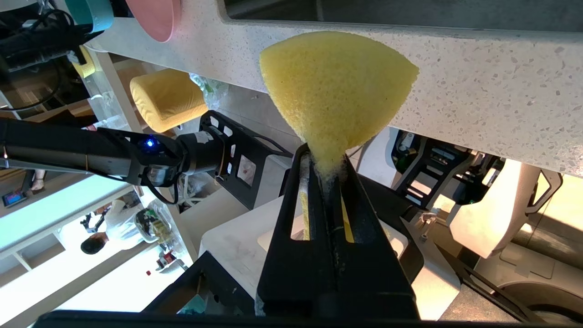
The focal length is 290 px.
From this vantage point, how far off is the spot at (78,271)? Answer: 333 cm
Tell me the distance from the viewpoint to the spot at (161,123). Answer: 203 cm
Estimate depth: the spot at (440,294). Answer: 39 cm
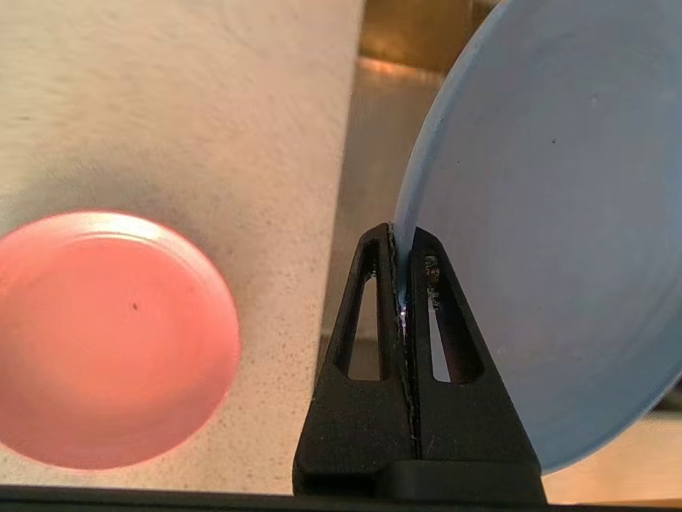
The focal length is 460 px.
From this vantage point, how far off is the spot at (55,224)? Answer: 35 cm
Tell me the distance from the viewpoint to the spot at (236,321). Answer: 39 cm
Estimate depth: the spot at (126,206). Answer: 37 cm
